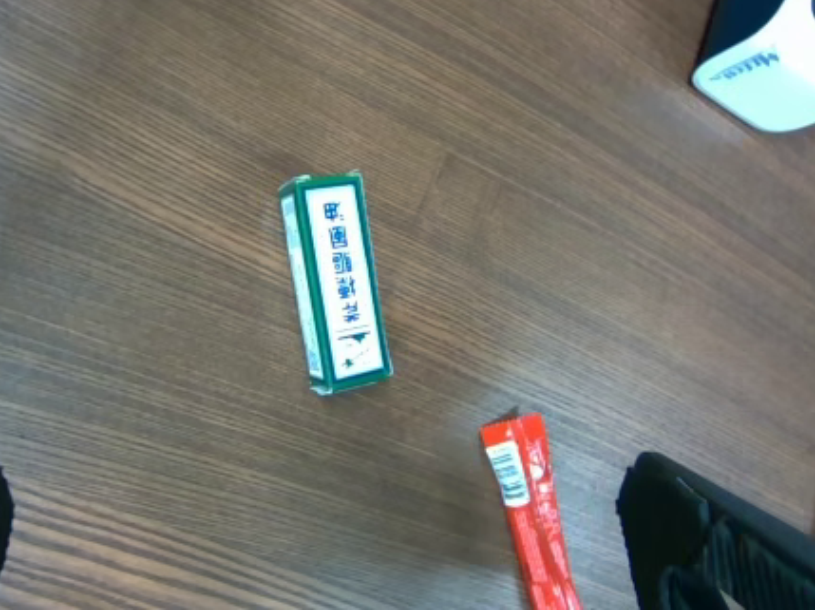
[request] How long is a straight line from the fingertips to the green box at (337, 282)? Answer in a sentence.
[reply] It measures 17.8 cm.
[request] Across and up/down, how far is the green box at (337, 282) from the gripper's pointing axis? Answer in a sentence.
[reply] The gripper should go 0.8 cm to the right and 5.2 cm down.
